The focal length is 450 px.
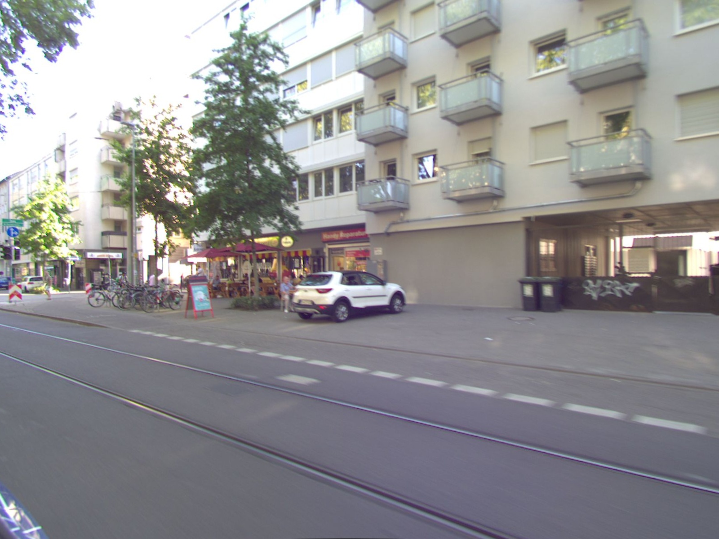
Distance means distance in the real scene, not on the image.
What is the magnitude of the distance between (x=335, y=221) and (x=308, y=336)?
10.6m

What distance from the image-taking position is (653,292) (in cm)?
1284

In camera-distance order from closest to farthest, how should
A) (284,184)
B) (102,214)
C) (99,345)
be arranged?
(99,345) < (284,184) < (102,214)

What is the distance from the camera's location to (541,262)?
16666mm

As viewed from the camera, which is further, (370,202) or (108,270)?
(108,270)

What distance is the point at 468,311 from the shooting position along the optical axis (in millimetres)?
15075

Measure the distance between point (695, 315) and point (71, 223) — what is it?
167 feet

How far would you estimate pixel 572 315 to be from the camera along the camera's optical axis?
1317cm

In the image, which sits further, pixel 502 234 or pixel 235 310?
pixel 235 310

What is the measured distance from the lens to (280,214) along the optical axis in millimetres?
17350

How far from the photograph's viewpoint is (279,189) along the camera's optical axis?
55.8ft

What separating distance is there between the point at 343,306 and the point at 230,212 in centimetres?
791

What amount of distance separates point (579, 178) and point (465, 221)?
4.36 metres

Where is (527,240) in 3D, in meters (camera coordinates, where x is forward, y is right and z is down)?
(15.20, 5.66, -0.93)

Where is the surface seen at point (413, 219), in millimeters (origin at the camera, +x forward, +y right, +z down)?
(17657, 2133, -1903)

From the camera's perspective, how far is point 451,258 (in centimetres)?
1682

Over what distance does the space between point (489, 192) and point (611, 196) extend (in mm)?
3423

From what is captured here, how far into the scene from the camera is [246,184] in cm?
1840

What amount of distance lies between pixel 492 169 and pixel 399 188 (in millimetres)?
4060

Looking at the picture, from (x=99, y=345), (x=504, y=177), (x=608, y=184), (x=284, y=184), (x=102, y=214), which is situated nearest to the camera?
(x=99, y=345)

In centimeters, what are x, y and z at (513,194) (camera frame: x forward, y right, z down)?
(1503, 514, -243)

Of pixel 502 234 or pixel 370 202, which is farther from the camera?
pixel 370 202

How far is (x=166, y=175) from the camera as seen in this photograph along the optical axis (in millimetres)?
23218
